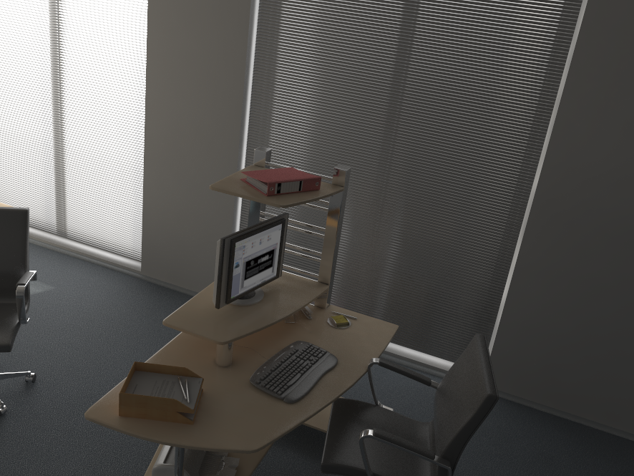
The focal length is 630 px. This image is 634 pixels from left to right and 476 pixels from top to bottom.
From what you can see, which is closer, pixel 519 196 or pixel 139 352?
pixel 519 196

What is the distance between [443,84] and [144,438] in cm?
265

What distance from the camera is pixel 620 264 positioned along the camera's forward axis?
3.80m

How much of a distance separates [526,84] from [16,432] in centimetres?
348

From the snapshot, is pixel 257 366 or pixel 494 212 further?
pixel 494 212

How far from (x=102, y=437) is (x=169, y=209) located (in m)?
1.92

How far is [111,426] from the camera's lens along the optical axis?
2542mm

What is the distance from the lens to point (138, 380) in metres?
2.71

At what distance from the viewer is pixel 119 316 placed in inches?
182

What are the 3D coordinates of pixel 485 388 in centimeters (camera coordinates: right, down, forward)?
(68, 61, 259)

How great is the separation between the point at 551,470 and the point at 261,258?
212 cm

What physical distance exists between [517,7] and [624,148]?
3.27 feet

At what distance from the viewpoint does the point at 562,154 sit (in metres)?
3.72

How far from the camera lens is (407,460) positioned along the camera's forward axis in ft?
9.58

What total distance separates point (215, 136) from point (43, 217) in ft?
6.62

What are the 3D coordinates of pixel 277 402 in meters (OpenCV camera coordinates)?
(-0.18, 0.73, 2.82)

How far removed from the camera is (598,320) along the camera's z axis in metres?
3.96

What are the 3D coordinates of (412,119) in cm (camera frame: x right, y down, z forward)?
(61, -76, 404)

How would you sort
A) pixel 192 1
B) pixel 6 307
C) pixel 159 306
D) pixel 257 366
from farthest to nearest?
pixel 159 306
pixel 192 1
pixel 6 307
pixel 257 366

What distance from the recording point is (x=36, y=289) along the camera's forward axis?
4824mm

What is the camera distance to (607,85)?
3.52 meters

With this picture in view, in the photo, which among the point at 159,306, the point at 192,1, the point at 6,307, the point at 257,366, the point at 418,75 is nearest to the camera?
the point at 257,366
